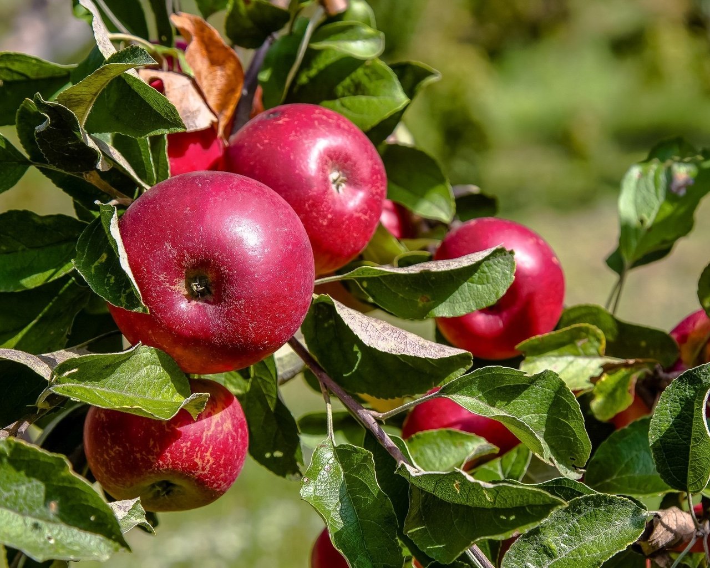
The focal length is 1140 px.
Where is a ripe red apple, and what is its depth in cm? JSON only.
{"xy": [215, 271], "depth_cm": 41.4}
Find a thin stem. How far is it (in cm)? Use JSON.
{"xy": [349, 402], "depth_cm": 45.1}
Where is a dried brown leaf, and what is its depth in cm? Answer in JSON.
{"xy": [212, 67], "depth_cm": 50.5}
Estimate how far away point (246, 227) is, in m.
0.412
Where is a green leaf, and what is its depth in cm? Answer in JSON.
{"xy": [438, 284], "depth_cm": 46.2}
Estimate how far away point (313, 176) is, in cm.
47.4
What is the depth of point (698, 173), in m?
0.586
